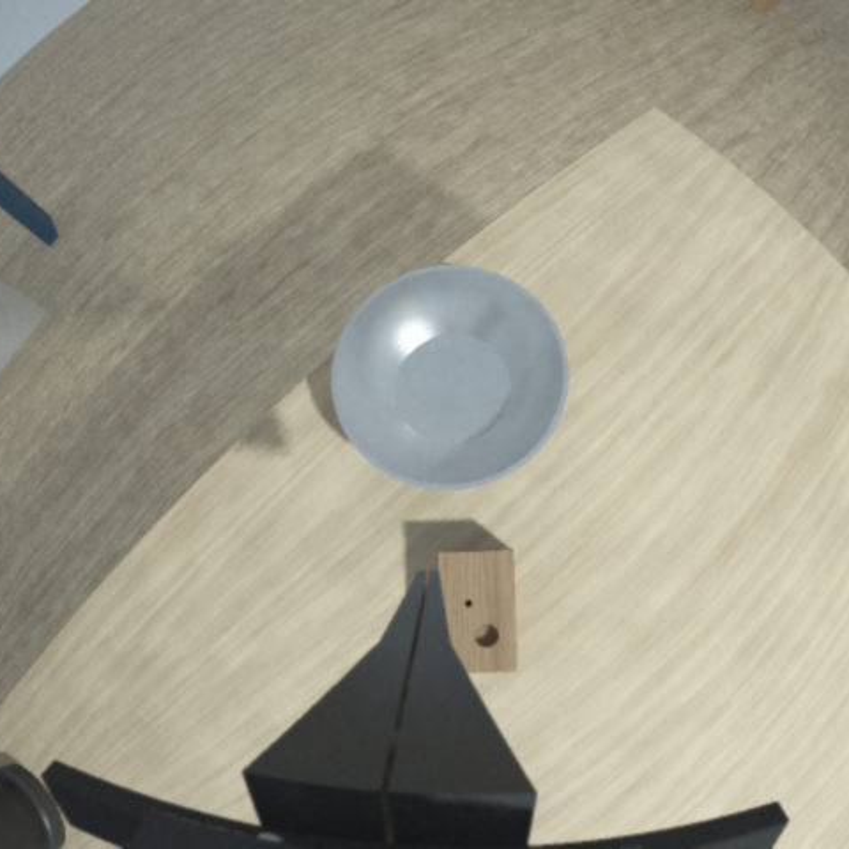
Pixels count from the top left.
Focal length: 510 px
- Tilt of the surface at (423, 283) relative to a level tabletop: 61 deg
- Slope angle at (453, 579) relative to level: 0 deg
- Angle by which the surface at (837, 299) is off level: 0 deg
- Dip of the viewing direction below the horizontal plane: 75 deg
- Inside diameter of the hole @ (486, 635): 1.3 cm
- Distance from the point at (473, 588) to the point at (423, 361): 13.9 cm
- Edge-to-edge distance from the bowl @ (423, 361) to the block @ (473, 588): 3.2 cm
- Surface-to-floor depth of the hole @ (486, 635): 0.7 cm
